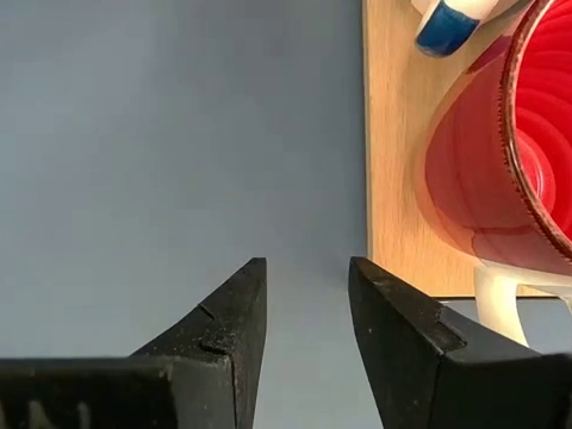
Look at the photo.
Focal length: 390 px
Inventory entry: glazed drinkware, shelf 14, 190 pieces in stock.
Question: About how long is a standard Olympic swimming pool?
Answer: 50 metres

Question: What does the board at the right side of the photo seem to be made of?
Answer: It seems to be made of light-coloured wood.

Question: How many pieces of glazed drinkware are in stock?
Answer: 190 pieces

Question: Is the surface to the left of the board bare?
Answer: Yes, it is bare

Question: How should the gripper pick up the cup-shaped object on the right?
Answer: Gently, by its handle or rim

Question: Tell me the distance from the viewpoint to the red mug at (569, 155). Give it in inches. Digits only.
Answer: 5.8

